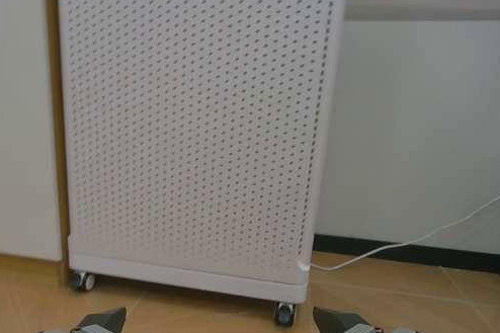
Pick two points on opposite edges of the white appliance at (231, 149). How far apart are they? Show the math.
Actual size ~ 53.6 cm
Edge pixels: (67, 149), (324, 149)
Size in the image = 324 - 67 = 257 px
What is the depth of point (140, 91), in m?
0.790
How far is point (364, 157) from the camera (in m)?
1.187
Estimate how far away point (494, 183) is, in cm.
112.2
